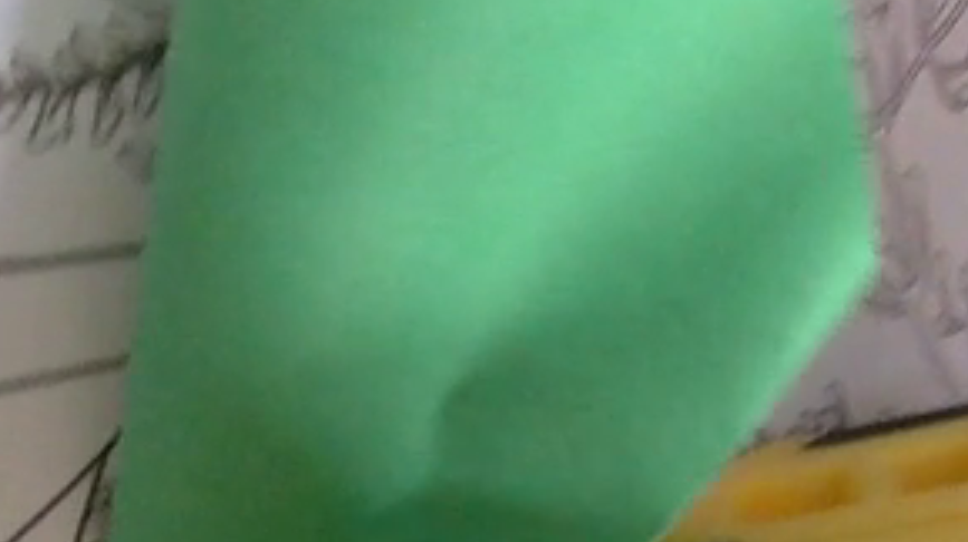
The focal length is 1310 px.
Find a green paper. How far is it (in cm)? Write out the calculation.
Location: (514, 219)
Opposite edges: (169, 76), (860, 158)
Apparent size = sqrt((860 - 169)^2 + (158 - 76)^2) = 696 px
Physical size: about 4.6 cm
Depth = focal length * physical size / apparent size = 1310 * 4.6 / 696 = 8.7 cm
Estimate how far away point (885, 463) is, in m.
0.11
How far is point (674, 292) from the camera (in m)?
0.09
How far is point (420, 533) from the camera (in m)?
0.09
